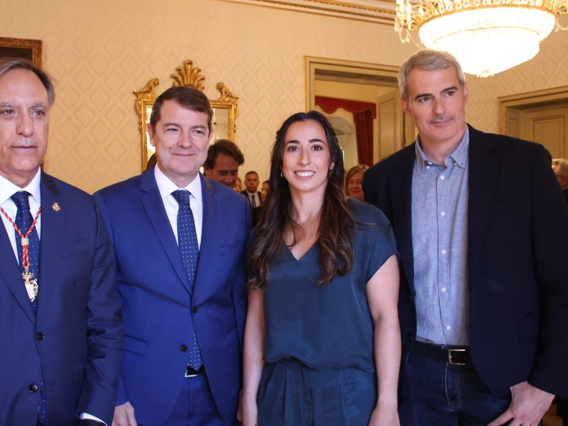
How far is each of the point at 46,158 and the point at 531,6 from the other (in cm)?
482

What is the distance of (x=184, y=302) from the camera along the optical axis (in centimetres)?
199

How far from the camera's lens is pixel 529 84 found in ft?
24.9

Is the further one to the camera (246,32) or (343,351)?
(246,32)

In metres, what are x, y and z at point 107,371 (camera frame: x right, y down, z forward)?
(-0.55, 0.50, 1.72)

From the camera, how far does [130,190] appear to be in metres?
2.08

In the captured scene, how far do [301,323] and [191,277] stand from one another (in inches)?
18.1

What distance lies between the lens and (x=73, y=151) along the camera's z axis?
592cm

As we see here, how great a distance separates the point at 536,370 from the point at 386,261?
59 centimetres

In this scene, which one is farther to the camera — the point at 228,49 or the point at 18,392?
the point at 228,49

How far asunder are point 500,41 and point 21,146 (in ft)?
14.4

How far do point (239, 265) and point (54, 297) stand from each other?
2.48 ft

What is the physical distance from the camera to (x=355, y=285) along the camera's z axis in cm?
183

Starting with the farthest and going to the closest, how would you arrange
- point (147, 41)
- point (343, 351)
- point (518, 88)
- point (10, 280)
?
point (518, 88), point (147, 41), point (343, 351), point (10, 280)

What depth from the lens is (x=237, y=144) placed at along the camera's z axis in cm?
680

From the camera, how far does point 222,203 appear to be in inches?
86.4

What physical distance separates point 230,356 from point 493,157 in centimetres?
119

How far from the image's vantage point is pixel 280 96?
6.93 m

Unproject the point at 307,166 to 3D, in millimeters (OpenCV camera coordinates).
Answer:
(79, -159, 1930)

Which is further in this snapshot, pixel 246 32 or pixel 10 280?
pixel 246 32

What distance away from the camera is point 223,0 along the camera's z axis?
660cm

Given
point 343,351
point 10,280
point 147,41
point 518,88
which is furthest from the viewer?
point 518,88

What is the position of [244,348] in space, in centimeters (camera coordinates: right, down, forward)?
(-15, 50, 205)
